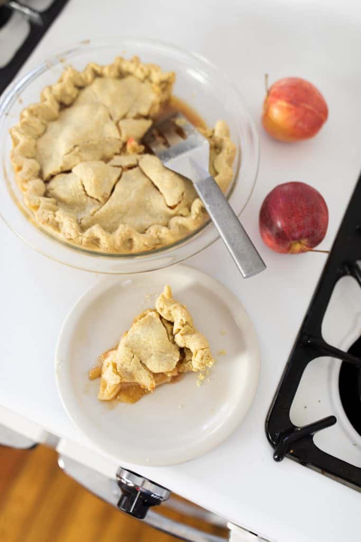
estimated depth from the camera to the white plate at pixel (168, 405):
66 cm.
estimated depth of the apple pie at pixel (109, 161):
73 cm.
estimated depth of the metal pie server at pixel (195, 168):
71 cm.
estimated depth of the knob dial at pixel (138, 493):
66 cm.
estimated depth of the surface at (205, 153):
71 cm.
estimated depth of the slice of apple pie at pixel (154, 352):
65 cm.
